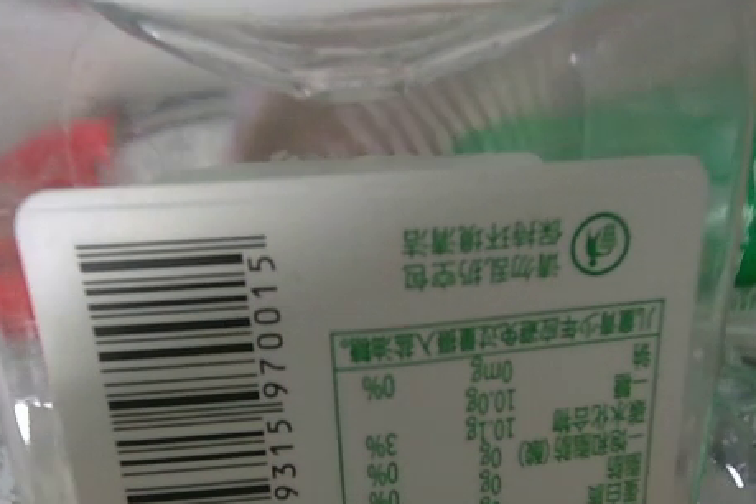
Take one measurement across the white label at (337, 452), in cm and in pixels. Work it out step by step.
True span: about 5.3 cm
Opposite edges: (72, 463), (680, 438)
Span in the image = sqrt((680 - 72)^2 + (463 - 438)^2) = 609 px
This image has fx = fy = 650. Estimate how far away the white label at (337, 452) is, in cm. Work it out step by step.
Distance = focal length * true span / span in the image = 650 * 5.3 / 609 = 5.7 cm
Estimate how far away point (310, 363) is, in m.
0.053
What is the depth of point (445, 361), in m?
0.054
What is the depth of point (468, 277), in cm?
5.3
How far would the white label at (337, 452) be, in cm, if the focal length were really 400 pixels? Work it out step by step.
Distance = focal length * true span / span in the image = 400 * 5.3 / 609 = 3.5 cm
